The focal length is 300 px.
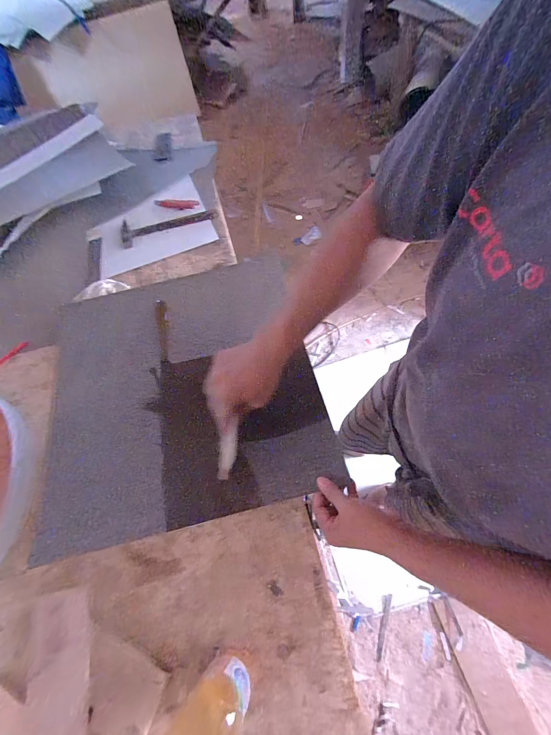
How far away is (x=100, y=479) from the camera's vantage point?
1.737 feet

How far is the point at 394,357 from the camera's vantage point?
4.845 feet

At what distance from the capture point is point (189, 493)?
492mm

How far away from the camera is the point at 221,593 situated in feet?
1.580

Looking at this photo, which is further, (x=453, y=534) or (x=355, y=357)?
(x=355, y=357)

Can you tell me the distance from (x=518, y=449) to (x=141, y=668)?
59.7 centimetres

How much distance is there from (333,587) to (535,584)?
99.1 cm

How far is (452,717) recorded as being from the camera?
920 millimetres

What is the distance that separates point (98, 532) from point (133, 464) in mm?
110

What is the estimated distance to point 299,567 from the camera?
0.491m

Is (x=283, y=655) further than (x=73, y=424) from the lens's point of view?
No

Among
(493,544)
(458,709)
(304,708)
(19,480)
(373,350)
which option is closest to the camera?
(493,544)

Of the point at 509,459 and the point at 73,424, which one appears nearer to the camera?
the point at 509,459

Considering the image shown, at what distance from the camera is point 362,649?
3.300 ft

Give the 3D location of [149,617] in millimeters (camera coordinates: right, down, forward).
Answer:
(-197, 390, 470)

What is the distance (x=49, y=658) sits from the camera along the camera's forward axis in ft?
1.440

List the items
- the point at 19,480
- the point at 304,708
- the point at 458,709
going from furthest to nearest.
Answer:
the point at 458,709, the point at 19,480, the point at 304,708

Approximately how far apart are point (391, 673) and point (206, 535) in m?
0.977

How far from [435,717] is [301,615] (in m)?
0.945

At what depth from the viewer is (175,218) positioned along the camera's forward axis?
2.801ft

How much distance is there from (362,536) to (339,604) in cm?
89.6

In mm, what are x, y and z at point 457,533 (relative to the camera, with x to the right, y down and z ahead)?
(213, 193, 351)

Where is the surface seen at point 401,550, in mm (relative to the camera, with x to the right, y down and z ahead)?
(158, 229, 377)
